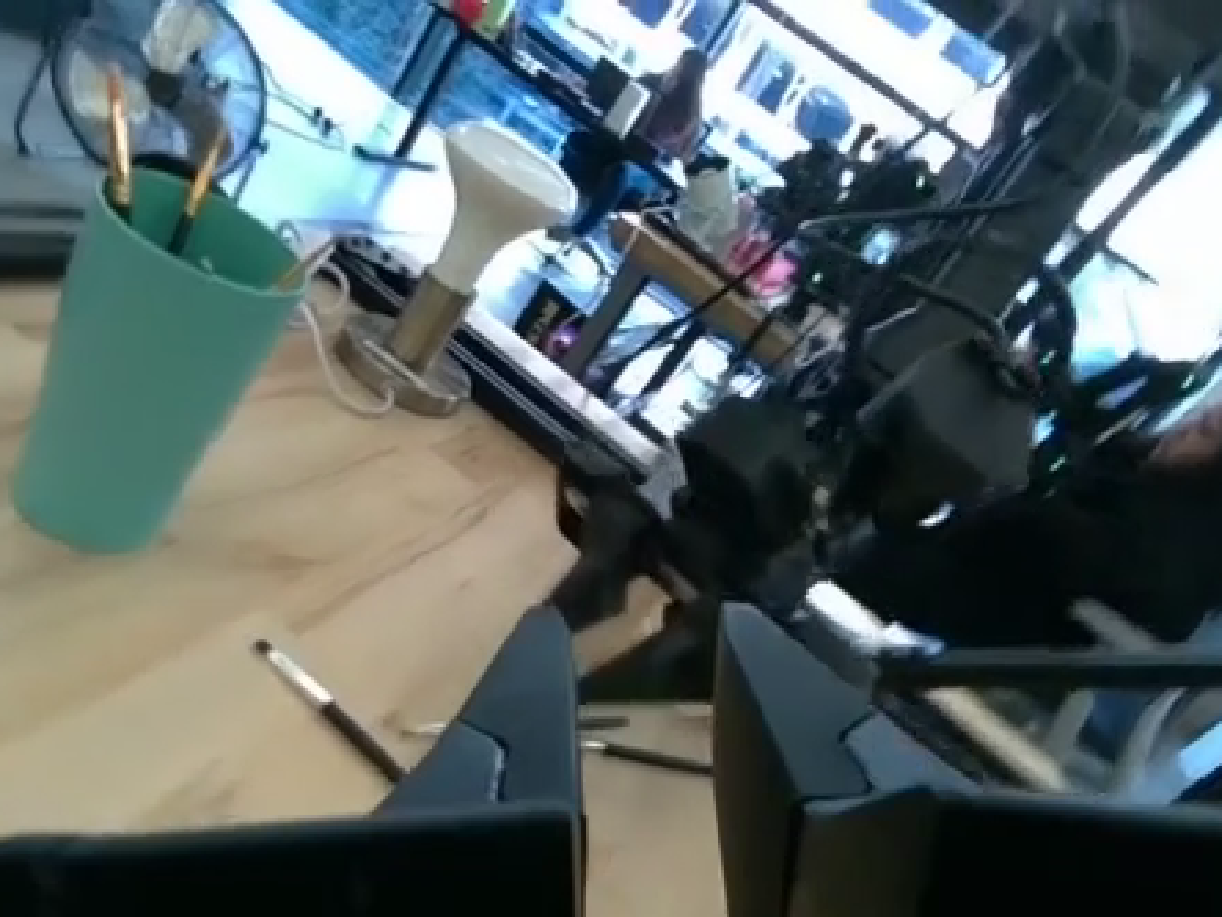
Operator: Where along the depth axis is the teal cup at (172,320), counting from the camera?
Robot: Measured from the camera, the teal cup at (172,320) is 0.293 meters away.
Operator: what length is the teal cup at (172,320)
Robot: Judging from the image, the teal cup at (172,320) is about 0.145 meters long.
